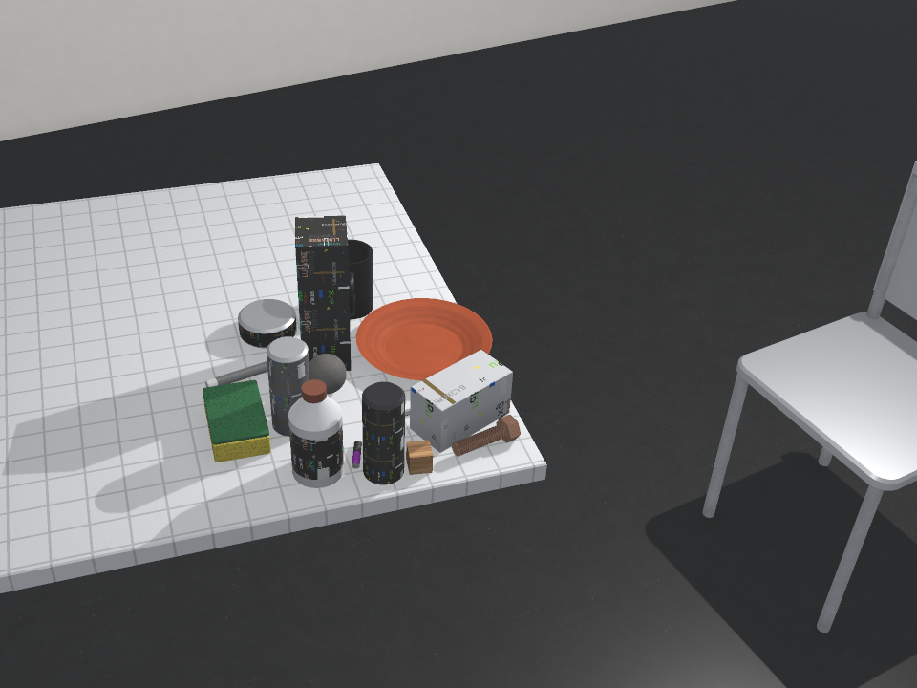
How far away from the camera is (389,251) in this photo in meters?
1.841

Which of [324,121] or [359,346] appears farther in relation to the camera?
[324,121]

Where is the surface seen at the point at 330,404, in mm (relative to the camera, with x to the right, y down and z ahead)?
(-157, 75, 1352)

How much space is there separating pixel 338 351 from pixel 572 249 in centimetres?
207.1

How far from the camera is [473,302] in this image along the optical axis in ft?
10.770

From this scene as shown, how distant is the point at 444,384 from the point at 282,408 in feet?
0.705

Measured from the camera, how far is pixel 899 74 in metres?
4.773

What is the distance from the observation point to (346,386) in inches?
61.36

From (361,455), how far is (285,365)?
16.1 cm

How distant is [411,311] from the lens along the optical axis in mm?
1686

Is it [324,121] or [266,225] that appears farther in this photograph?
[324,121]

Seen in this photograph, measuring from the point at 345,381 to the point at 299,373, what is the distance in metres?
0.166

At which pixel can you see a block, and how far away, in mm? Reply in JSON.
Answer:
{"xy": [419, 457], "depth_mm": 1407}

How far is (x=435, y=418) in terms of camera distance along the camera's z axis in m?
1.432

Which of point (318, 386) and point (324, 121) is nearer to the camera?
point (318, 386)

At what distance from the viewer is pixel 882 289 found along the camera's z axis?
244.8 centimetres

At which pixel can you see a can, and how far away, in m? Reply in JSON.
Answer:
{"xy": [266, 322], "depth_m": 1.612}

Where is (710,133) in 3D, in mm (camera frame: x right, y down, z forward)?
(972, -813, 4242)

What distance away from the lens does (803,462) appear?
109.63 inches
